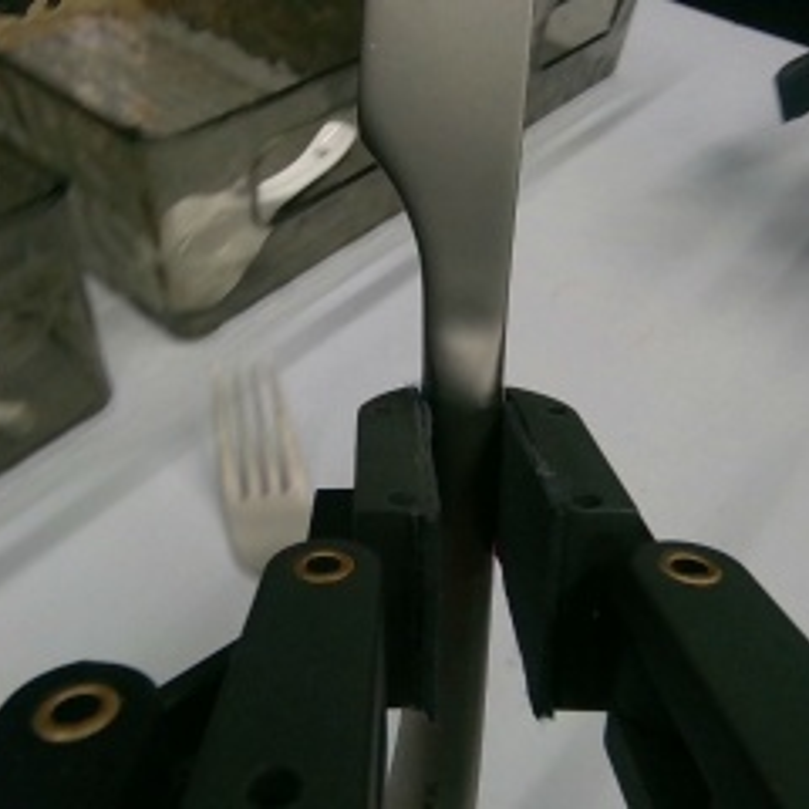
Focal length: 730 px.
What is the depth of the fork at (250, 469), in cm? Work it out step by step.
Actual span ~ 2.5 cm
Opposite edges: (219, 477), (301, 458)
Span in pixels = sqrt((301 - 219)**2 + (477 - 458)**2) = 84 px
Distance from the camera = focal length * actual span / span in pixels = 730 * 2.5 / 84 = 21.7 cm
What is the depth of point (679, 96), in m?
0.415
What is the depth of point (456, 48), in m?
0.086
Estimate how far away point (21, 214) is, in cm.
17.6
